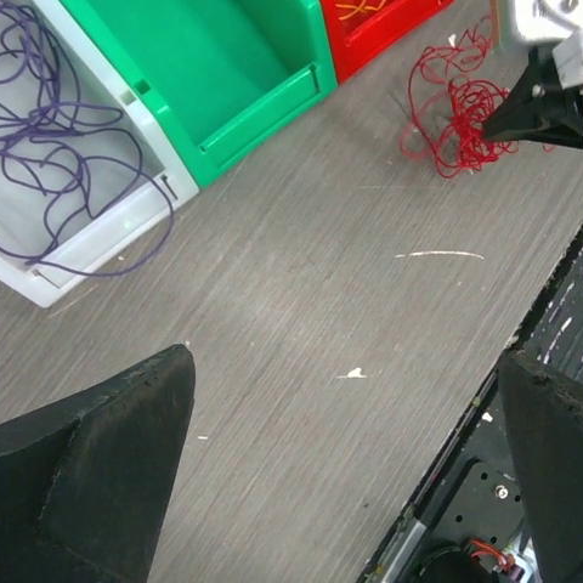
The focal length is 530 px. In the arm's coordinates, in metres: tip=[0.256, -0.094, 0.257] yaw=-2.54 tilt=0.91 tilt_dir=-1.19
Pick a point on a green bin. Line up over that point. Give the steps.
Green bin: pixel (222, 61)
Going straight down, the gripper lands at: (256, 319)
Error right in the picture: about -0.025 m
Error up in the picture: about 0.185 m
Picture right, in the arm's axes = (cos(yaw), sin(yaw)) = (cos(-2.54), sin(-2.54)) = (-0.824, -0.566)
Picture up, in the arm's axes = (-sin(yaw), cos(yaw)) = (0.566, -0.824)
Move = error right * picture right + error up * picture up = -0.025 * (-0.824, -0.566) + 0.185 * (0.566, -0.824) = (0.125, -0.138) m
New position = tip + move = (0.256, -0.094) + (0.125, -0.138) = (0.381, -0.232) m
Distance to move = sqrt(0.125^2 + (-0.138)^2) = 0.186 m
Lined up before moving (within 0.02 m)? 0.186 >= 0.02, so no
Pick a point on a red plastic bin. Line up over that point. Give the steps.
Red plastic bin: pixel (366, 29)
Going straight down, the gripper lands at: (256, 319)
Error right in the picture: about 0.068 m
Error up in the picture: about 0.200 m
Picture right, in the arm's axes = (cos(yaw), sin(yaw)) = (cos(-2.54), sin(-2.54)) = (-0.824, -0.566)
Picture up, in the arm's axes = (-sin(yaw), cos(yaw)) = (0.566, -0.824)
Move = error right * picture right + error up * picture up = 0.068 * (-0.824, -0.566) + 0.200 * (0.566, -0.824) = (0.057, -0.203) m
New position = tip + move = (0.256, -0.094) + (0.057, -0.203) = (0.313, -0.297) m
Distance to move = sqrt(0.057^2 + (-0.203)^2) = 0.211 m
Lined up before moving (within 0.02 m)? 0.211 >= 0.02, so no
